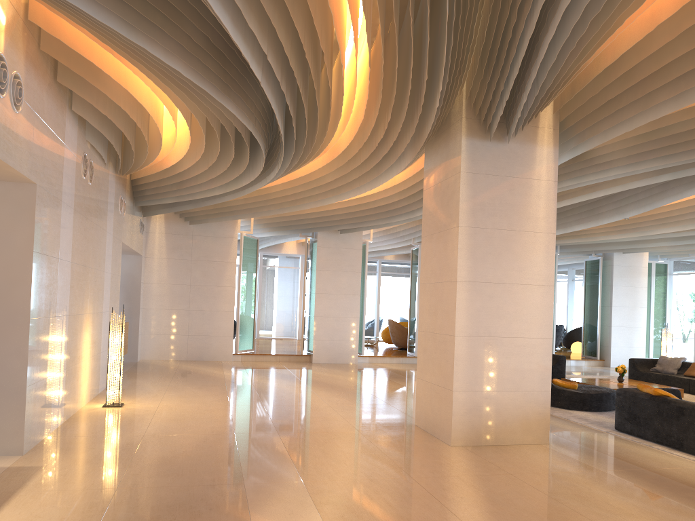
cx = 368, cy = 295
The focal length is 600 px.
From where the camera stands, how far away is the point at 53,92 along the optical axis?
6.24 m

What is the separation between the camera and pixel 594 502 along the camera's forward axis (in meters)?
4.96

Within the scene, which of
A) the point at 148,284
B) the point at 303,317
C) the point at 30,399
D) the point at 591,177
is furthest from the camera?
the point at 303,317

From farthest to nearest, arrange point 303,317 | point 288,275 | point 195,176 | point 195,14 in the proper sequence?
point 288,275 → point 303,317 → point 195,176 → point 195,14

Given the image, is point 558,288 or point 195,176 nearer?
point 195,176

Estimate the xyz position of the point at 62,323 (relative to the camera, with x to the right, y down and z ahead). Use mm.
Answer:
(-3578, 336, 7047)

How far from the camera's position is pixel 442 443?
6953 mm

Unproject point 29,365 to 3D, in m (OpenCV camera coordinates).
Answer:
(-3.27, 0.68, 5.80)

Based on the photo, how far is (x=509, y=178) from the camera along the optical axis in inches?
277

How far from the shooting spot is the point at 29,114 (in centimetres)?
547

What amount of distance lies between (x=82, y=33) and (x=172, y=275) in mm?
10011

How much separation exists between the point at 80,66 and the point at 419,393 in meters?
5.44

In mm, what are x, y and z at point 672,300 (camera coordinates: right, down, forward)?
(9933, 162, 19629)

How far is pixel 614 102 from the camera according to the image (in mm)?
6252

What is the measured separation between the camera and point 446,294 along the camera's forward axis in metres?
7.14

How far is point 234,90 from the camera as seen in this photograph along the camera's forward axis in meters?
6.08

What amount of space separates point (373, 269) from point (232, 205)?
11.1m

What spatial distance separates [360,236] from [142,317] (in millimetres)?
6036

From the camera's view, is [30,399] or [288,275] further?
[288,275]

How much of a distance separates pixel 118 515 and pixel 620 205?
409 inches

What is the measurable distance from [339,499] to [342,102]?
4593 mm

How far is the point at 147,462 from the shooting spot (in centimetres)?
566
